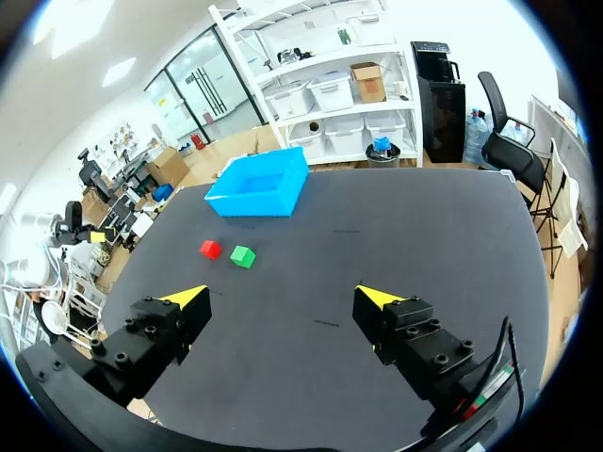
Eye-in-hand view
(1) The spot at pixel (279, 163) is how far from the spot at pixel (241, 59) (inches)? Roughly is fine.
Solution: ~48 inches.
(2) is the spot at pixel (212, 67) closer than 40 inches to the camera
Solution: Nope.
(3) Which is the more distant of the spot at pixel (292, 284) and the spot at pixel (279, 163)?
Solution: The spot at pixel (279, 163).
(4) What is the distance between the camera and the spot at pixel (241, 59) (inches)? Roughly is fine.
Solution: ~42 inches.
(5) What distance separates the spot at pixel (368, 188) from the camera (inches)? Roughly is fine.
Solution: ~15 inches.
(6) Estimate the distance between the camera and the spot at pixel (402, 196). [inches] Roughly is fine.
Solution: ~13 inches.
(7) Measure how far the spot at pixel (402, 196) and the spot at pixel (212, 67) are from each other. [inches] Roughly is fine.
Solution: ~155 inches.
